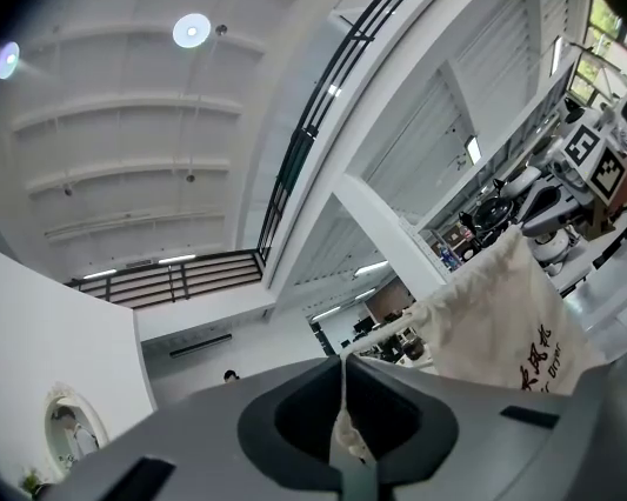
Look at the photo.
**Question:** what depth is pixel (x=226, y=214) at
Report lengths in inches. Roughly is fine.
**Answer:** 211

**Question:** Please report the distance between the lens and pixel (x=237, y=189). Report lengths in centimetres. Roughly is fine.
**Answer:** 431

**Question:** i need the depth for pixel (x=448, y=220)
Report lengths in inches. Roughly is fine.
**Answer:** 55

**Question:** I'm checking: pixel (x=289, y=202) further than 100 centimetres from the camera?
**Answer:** yes

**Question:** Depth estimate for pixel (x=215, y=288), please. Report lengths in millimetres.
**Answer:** 2972

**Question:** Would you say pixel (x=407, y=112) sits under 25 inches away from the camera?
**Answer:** no

